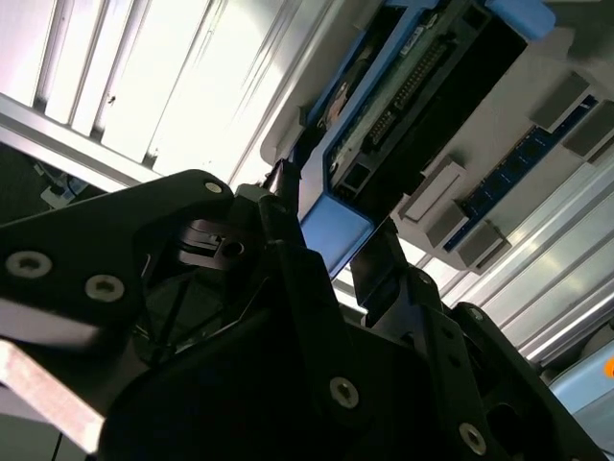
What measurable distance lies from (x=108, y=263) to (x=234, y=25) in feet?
0.711

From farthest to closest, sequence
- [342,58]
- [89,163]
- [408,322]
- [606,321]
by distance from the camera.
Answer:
[606,321] > [89,163] > [342,58] > [408,322]

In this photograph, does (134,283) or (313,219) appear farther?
(313,219)

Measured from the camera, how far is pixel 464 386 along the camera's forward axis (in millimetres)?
81

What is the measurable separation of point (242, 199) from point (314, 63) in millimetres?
163

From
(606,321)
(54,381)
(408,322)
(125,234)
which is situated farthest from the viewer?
(606,321)

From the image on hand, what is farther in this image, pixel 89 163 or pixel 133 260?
pixel 89 163

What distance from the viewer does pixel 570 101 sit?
0.777ft

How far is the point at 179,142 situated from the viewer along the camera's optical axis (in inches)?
11.03

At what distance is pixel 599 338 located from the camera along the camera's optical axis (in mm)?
361

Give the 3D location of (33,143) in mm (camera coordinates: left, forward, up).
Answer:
(200, 276, 62)

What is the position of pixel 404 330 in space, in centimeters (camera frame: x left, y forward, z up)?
(-2.8, 10.6, -2.9)

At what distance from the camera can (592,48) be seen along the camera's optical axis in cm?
11.8

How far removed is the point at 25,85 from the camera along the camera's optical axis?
0.258 m

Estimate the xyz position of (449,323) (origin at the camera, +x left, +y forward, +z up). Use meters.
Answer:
(-0.038, 0.100, -0.025)

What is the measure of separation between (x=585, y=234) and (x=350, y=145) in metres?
0.296

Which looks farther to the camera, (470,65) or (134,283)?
(470,65)

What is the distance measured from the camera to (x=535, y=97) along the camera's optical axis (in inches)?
10.04

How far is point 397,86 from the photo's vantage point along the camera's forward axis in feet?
0.379

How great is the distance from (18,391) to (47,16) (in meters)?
0.263

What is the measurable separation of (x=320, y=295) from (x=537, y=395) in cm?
6.2

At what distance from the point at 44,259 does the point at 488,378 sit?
0.349 ft

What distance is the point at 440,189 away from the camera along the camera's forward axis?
28.2cm
